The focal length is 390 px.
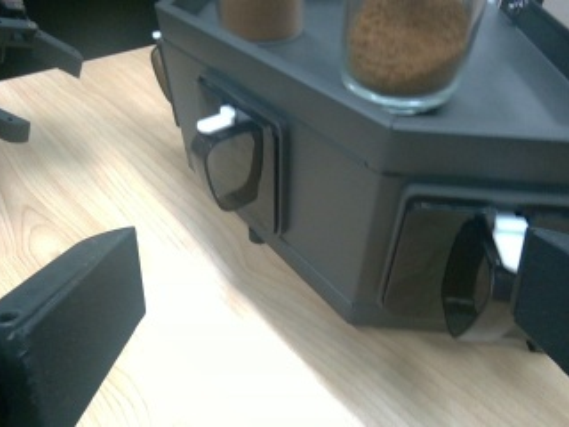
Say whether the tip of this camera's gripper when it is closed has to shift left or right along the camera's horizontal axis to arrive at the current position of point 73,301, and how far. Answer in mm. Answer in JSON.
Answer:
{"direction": "left", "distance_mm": 47}

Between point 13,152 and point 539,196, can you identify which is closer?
point 539,196

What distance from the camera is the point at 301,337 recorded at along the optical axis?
0.23m

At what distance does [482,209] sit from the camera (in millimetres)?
140

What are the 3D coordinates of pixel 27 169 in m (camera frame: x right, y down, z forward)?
(-0.229, -0.039, 0.348)

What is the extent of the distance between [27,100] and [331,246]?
0.43m

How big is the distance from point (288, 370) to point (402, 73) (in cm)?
16.5

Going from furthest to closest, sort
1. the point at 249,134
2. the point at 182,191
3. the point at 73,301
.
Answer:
the point at 182,191 → the point at 249,134 → the point at 73,301

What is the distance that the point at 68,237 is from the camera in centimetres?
28.7

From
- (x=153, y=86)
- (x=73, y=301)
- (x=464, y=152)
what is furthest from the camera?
(x=153, y=86)

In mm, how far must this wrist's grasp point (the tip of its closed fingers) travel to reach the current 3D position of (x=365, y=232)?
57

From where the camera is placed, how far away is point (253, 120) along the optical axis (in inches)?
7.61

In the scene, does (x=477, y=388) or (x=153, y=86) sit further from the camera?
(x=153, y=86)

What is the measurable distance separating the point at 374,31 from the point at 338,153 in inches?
2.12

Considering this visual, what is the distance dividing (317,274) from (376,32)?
4.89 inches

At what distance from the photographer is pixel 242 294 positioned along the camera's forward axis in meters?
0.25

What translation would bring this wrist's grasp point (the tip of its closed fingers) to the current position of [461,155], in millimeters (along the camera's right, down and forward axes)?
(50, -26, 20)

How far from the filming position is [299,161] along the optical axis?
0.604 feet

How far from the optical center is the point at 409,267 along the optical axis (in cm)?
16.5

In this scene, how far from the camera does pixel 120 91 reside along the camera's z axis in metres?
0.47

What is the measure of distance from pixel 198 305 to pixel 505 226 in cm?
18.2

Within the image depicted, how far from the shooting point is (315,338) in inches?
9.11

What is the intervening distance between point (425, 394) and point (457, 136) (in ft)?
0.49

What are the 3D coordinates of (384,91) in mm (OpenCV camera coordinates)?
(45, -54, 171)

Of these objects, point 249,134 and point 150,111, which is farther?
point 150,111

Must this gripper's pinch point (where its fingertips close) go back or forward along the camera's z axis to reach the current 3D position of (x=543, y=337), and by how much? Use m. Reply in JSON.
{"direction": "back", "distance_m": 0.030}

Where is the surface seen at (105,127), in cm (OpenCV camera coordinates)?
(-18.5, -8.9, 40.3)
